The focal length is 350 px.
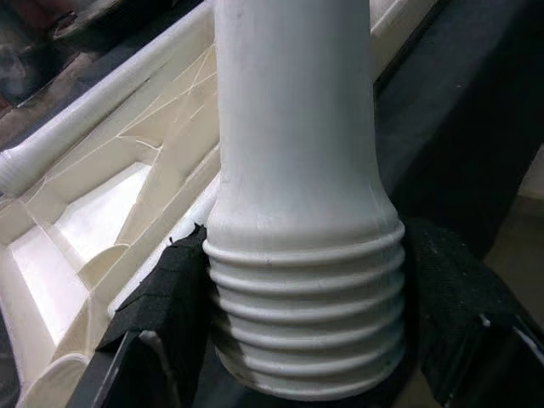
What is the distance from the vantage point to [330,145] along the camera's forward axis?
70mm

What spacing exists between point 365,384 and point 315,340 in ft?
0.055

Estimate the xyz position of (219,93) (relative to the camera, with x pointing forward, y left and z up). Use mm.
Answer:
(78, 13, 25)

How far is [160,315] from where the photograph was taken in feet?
0.204

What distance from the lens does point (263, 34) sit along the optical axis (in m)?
0.068

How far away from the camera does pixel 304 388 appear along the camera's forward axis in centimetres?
7.1

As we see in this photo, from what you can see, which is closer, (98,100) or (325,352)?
(325,352)

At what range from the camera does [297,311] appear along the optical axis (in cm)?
6.7

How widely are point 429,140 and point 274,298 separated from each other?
0.508 feet

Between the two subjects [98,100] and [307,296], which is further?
[98,100]

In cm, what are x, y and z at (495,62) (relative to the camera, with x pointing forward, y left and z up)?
(21.0, -13.5, 8.7)

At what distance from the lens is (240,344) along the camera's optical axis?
2.98 inches

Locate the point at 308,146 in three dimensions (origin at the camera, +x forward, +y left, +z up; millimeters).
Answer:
(69, -7, 11)

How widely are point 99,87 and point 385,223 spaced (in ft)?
1.004

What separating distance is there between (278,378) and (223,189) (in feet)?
0.141

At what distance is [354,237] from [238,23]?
0.161ft

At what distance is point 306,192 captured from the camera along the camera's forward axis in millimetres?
70

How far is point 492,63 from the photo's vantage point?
210 mm

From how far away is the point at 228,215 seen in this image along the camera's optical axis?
0.075 m

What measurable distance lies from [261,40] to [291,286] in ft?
0.160
